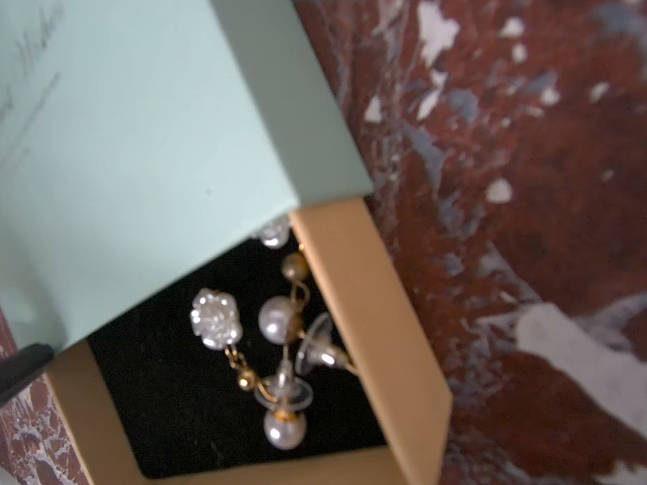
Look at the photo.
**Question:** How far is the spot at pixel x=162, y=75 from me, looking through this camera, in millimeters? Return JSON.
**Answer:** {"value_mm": 58}

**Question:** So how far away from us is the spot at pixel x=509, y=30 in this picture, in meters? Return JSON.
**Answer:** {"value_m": 0.069}

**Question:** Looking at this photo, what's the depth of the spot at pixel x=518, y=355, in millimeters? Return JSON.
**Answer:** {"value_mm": 75}

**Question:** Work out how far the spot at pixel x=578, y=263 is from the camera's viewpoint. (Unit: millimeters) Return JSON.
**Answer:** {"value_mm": 70}

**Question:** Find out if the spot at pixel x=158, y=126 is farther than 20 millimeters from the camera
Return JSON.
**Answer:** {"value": true}

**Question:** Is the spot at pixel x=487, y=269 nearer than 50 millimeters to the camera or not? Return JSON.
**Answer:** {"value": false}

